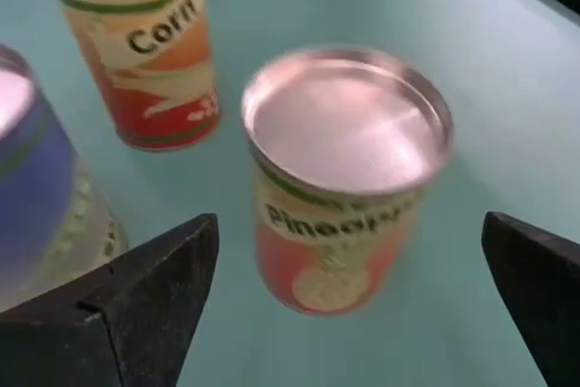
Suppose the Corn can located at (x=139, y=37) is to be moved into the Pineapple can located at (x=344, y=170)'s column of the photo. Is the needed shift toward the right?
Yes
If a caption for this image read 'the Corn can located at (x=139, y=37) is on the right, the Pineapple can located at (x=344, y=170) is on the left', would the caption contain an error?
Yes
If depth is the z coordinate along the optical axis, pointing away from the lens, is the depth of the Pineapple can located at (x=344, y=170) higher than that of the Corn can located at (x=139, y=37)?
No
